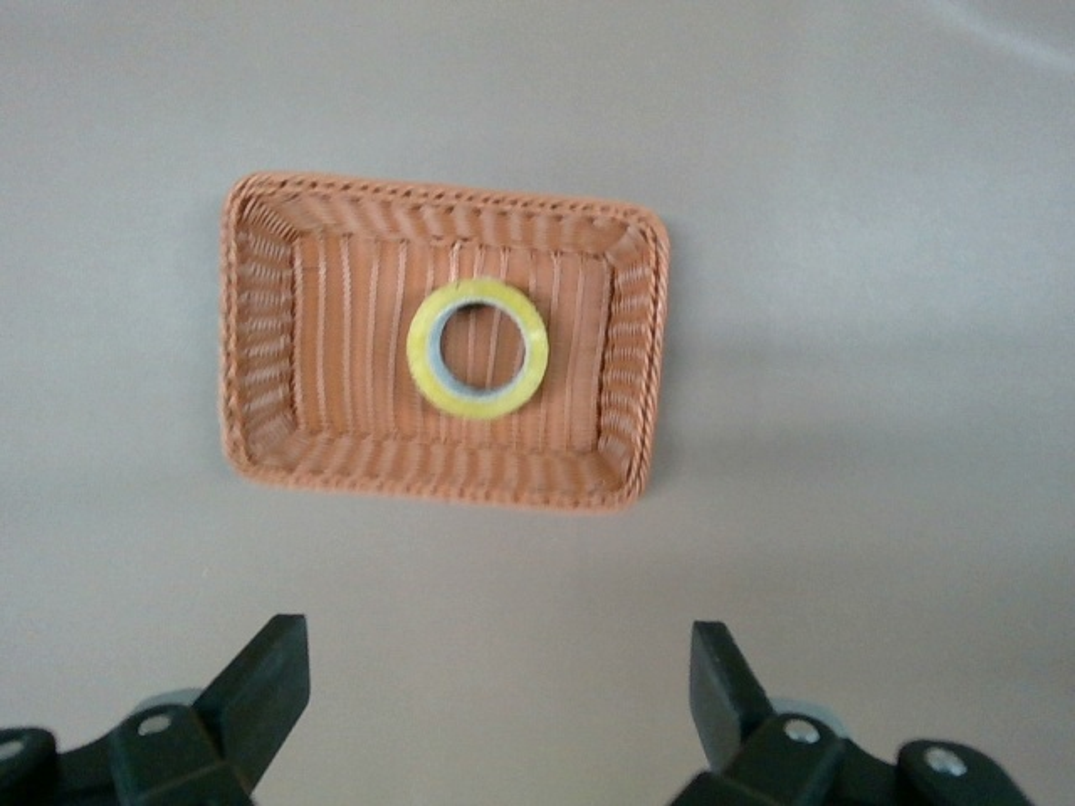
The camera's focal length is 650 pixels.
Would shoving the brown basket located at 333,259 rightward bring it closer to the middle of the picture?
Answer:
yes
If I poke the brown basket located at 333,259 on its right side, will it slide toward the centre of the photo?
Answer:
no
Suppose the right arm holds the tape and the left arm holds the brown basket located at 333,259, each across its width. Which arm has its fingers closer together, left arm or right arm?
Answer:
right arm
